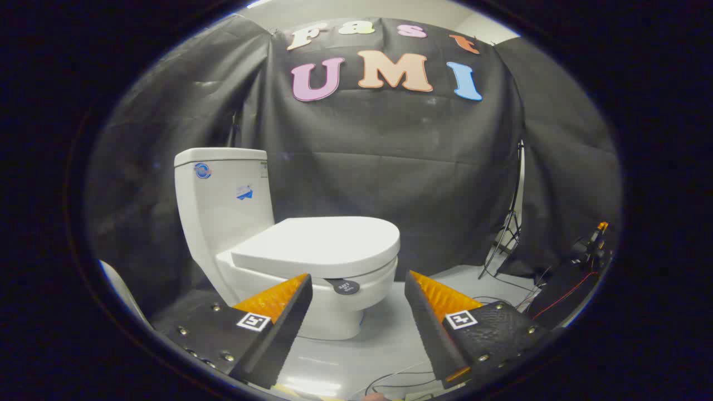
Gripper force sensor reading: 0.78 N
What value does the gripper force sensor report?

The gripper force sensor reports 0.78 N.

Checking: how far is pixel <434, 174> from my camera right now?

Pixel <434, 174> sits about 75.1 centimetres away.

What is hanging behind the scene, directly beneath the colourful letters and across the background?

It is a large sheet of black fabric.

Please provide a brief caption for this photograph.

Gripper facing a white toilet

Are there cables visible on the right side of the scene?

Yes, there are.

